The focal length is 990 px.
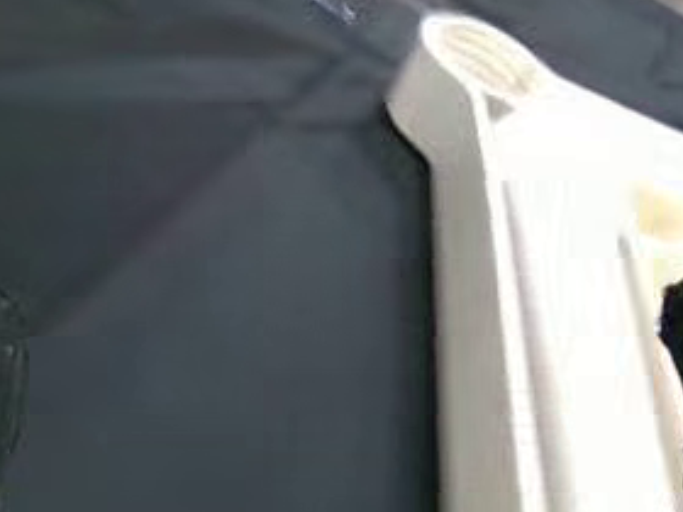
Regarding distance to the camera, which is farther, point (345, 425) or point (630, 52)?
point (630, 52)

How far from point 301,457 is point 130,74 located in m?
0.14

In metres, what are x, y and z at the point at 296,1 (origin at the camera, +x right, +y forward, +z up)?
(-0.018, 0.393, 0.103)

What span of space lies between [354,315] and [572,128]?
4.19 inches

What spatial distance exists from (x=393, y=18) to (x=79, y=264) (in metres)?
0.22

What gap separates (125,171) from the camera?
280 mm

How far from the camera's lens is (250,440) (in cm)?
23.2

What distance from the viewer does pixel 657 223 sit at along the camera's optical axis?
0.33 metres

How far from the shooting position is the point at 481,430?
233 millimetres

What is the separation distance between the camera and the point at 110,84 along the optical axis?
305mm

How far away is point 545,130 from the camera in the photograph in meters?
0.32

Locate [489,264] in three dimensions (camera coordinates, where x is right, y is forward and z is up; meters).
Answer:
(0.039, 0.265, -0.002)

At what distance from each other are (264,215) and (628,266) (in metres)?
0.11

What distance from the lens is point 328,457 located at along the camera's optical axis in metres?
0.24

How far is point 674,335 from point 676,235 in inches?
9.14

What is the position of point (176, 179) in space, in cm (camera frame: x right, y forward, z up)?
(-4.8, 28.7, 2.3)

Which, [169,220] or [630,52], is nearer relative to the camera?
[169,220]

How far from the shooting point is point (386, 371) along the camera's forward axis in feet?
0.88

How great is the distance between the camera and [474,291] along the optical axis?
26.7 centimetres

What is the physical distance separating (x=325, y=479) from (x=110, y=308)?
0.07 metres
